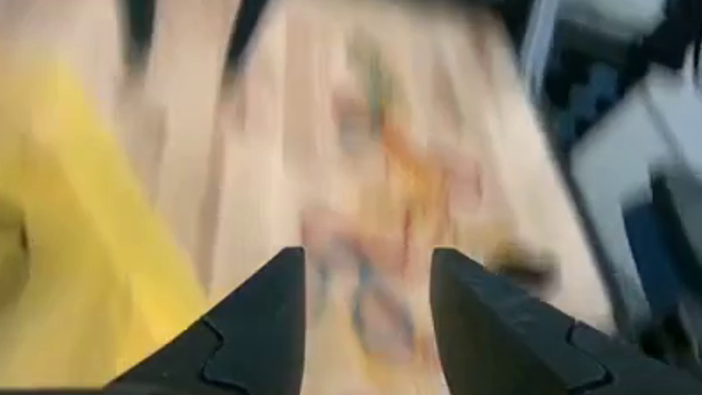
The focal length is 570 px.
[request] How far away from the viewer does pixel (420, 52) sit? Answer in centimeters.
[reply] 59.7 cm.
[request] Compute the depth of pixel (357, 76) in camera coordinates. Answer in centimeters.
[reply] 52.6 cm.
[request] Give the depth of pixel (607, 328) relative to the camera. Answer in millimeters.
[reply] 453 mm.
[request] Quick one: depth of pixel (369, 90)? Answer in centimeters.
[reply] 52.2 cm.
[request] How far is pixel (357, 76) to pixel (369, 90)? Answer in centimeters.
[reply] 1.8 cm.
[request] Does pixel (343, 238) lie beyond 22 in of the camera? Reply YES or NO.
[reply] NO.
